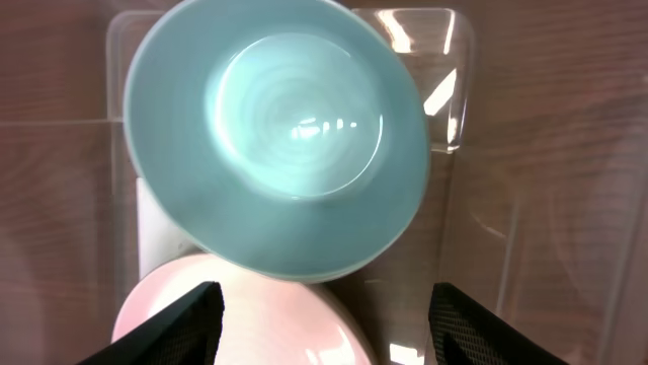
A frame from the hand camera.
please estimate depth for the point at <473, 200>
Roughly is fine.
19 cm, roughly.

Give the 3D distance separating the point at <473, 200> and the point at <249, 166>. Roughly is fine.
They're about 13 cm apart.

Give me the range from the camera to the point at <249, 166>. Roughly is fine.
It's about 18 cm away.

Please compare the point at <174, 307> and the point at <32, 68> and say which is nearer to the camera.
Pretty sure it's the point at <174, 307>.

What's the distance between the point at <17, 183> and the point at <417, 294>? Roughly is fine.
34 cm

